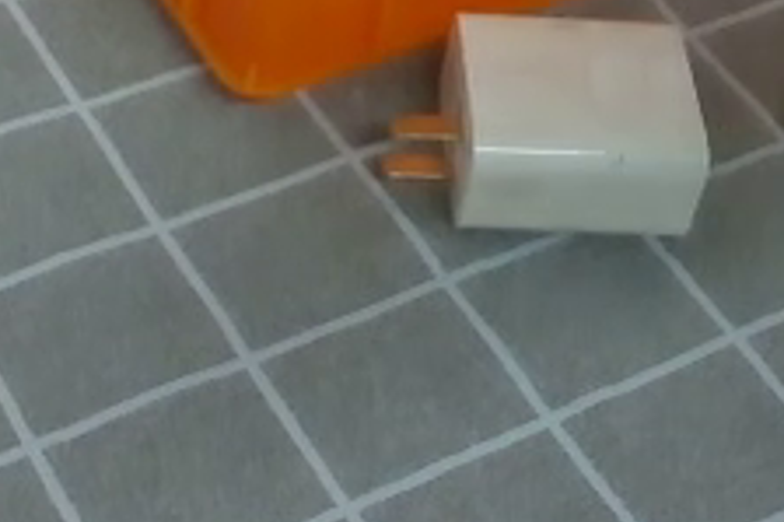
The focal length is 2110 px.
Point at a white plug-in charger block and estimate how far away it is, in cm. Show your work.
Position in the image: (572, 127)
Edges: (420, 119), (706, 131)
Size in pixels = sqrt((706 - 420)^2 + (131 - 119)^2) = 286 px
Real size ≈ 6.5 cm
Depth = focal length * real size / size in pixels = 2110 * 6.5 / 286 = 48.0 cm
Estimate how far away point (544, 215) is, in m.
0.470
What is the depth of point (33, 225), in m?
0.463
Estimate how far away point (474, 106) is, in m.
0.470
